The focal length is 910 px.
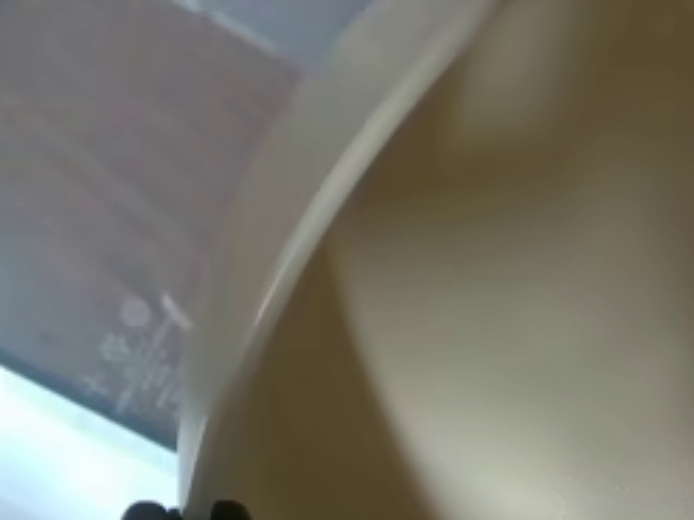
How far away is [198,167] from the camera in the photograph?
1.037ft

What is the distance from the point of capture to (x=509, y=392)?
0.497 feet

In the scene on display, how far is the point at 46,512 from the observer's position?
310 mm

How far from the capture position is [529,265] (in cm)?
14.6

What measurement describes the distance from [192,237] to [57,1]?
0.309ft

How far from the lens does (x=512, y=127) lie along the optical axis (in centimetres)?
13.5

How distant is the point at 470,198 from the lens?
13.9cm

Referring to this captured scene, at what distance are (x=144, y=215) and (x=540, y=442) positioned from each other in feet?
0.634

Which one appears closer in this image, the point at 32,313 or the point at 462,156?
the point at 462,156

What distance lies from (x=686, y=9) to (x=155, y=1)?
0.712ft

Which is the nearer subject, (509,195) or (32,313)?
(509,195)

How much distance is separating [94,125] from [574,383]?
8.12 inches

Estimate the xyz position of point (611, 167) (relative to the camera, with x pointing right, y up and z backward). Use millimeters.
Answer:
(38, 14, -143)

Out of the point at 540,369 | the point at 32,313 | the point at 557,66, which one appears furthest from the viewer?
the point at 32,313

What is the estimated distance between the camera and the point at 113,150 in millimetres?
309

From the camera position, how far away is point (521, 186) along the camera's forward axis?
140 mm

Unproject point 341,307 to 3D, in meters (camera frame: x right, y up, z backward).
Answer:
(-0.001, -0.007, -0.138)
